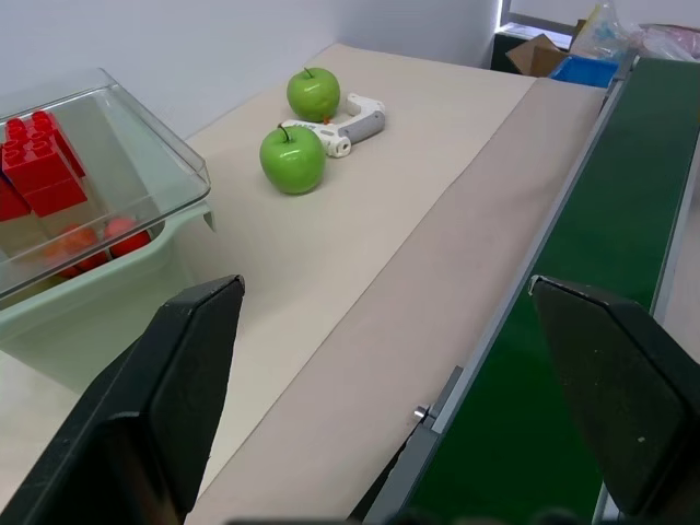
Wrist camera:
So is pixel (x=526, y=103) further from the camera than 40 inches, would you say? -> no
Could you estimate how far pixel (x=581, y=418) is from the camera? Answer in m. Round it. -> 0.08 meters
